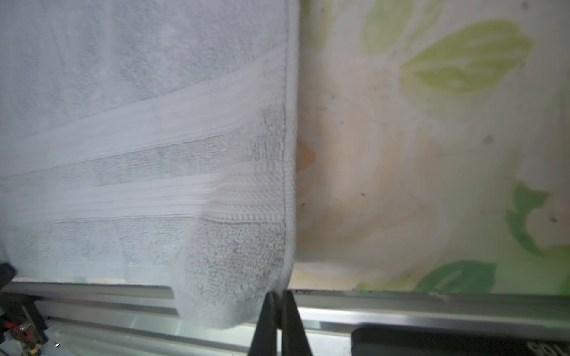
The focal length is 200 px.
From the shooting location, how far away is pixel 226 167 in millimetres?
112

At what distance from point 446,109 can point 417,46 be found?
2.6 centimetres

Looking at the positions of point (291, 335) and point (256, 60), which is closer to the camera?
point (291, 335)

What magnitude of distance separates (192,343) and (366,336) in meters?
0.15

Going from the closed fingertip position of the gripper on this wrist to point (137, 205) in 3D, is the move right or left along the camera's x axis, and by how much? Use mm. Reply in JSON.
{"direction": "left", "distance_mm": 103}

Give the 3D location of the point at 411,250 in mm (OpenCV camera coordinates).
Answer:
(66, 29, 100)

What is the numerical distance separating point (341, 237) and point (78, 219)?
0.742ft

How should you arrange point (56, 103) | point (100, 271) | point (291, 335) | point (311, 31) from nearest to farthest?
point (291, 335)
point (311, 31)
point (56, 103)
point (100, 271)

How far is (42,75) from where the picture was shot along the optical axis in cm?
15.7

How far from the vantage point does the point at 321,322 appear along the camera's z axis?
0.13 metres

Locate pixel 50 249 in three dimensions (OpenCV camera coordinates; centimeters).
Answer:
(-24.9, 6.2, 21.6)

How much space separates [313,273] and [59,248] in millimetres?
265

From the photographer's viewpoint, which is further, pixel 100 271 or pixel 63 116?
pixel 100 271

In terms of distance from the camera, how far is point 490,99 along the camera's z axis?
0.251 feet

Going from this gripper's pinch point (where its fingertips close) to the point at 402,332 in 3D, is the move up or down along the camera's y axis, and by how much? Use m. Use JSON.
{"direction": "down", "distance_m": 0.032}

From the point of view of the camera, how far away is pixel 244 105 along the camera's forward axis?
10.2 centimetres

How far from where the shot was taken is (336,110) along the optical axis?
0.306 feet

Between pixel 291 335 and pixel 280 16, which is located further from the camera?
pixel 280 16

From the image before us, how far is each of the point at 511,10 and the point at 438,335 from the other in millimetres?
145

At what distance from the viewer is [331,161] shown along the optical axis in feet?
0.33

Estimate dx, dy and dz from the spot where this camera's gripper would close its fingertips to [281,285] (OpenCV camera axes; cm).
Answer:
(0.2, -0.2, 1.1)

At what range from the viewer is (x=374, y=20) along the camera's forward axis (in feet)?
0.26

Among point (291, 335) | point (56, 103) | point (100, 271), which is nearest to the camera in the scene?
point (291, 335)

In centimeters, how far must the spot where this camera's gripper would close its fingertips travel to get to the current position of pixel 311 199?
5.0

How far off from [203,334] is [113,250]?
0.338 feet

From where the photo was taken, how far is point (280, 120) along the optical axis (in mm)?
96

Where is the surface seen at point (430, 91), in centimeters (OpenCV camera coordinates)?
(6.1, -3.7, 8.1)
